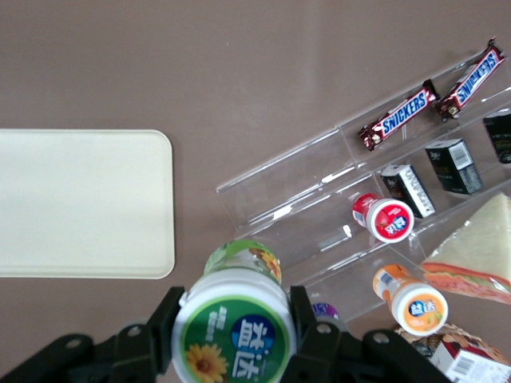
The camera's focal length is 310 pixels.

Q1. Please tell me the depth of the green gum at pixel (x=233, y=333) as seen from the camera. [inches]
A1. 5.0

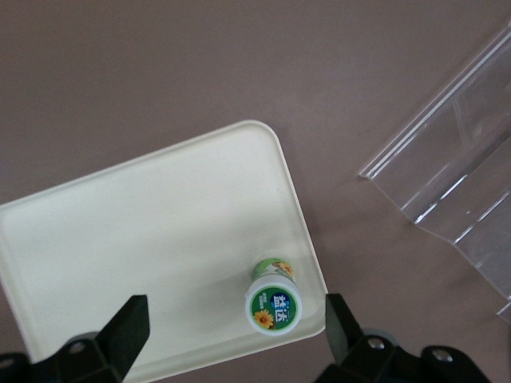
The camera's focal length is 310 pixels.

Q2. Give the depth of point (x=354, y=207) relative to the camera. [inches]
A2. 14.3

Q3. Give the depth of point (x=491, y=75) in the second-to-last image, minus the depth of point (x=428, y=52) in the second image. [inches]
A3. 6.9

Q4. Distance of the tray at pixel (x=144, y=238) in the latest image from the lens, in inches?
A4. 14.8

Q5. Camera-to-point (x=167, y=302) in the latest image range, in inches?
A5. 15.0

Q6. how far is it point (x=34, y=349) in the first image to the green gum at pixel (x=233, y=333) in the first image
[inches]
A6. 26.1

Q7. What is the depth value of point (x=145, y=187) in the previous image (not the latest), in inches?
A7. 21.6

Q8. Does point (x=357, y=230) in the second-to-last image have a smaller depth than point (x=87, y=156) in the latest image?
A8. No.

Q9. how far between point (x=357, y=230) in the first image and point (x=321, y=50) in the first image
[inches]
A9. 12.7

